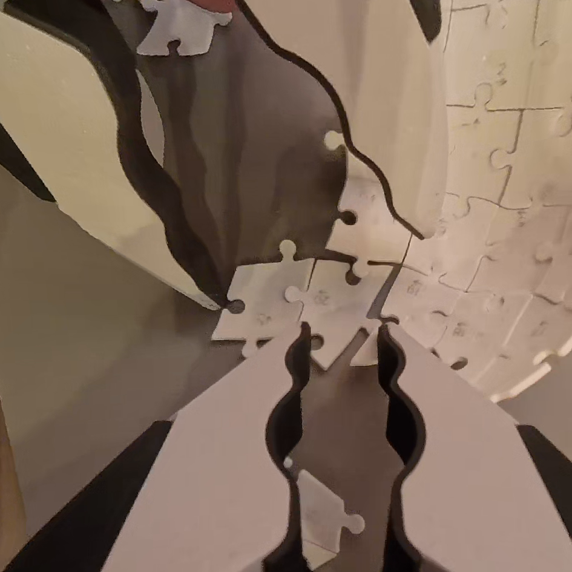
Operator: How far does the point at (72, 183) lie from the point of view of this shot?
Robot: 5.2 in
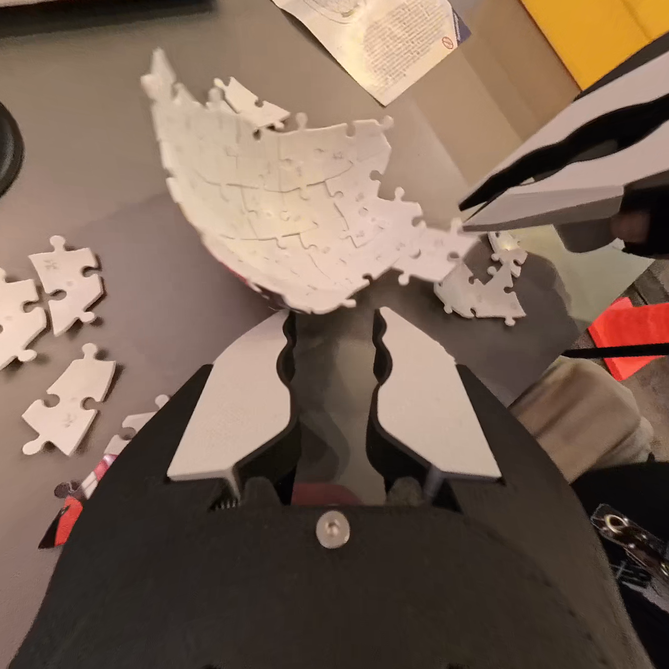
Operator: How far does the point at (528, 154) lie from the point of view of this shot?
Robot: 5.7 in
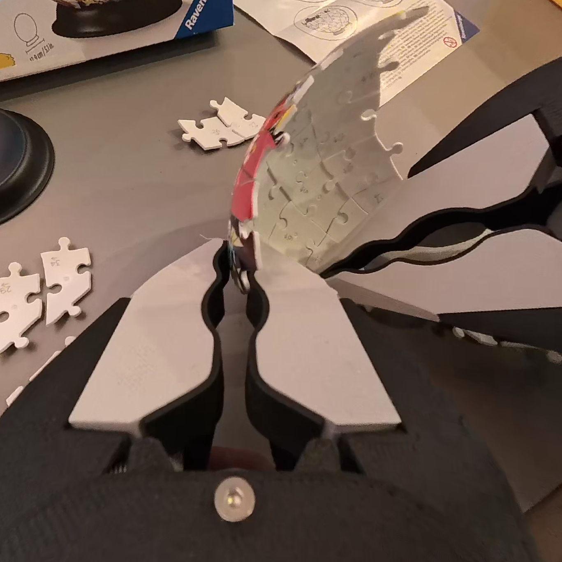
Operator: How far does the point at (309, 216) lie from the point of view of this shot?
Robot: 6.9 in
